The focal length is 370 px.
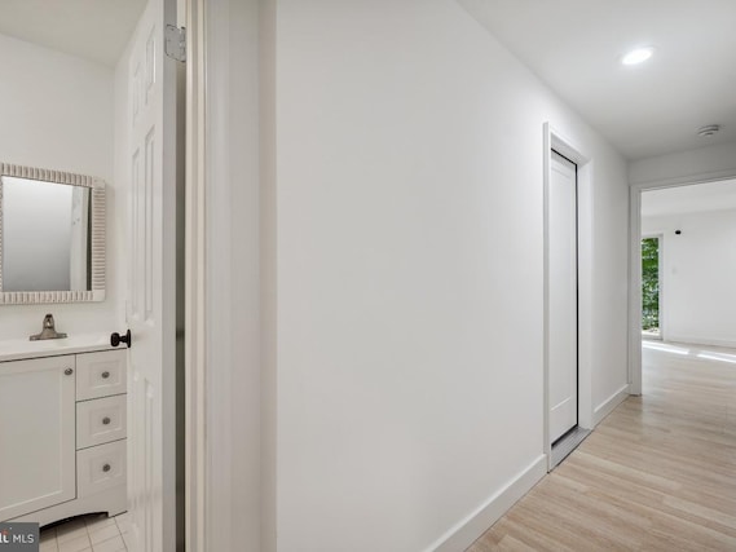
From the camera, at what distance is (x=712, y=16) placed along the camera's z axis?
1828 mm

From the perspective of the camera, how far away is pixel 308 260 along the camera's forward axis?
3.70 ft

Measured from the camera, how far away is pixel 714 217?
7.10 metres

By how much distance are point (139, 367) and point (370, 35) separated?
4.89 feet

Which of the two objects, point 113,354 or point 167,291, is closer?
point 167,291

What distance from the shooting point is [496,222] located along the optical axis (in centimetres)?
197

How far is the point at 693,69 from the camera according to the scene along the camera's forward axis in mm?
2314

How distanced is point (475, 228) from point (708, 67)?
194 centimetres

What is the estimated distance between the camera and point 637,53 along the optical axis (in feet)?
6.97

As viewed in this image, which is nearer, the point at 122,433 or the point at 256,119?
the point at 256,119

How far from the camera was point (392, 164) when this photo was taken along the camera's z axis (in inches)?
55.6

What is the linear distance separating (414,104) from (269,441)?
52.8 inches

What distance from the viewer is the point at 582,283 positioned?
10.1ft

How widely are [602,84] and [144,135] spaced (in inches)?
108

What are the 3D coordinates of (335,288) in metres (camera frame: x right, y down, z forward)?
(-0.11, 0.04, 1.21)

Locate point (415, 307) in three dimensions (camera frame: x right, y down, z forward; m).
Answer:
(0.19, 0.13, 1.50)

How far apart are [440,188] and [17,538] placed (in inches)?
95.3

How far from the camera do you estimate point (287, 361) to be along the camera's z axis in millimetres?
1081

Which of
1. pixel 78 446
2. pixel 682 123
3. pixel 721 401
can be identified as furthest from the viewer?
pixel 721 401

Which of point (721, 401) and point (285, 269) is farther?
point (721, 401)

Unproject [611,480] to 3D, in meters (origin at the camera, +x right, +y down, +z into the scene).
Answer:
(1.50, 1.27, 2.31)

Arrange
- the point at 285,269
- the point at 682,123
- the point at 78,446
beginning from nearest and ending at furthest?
the point at 285,269
the point at 78,446
the point at 682,123

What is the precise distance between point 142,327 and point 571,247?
3071mm
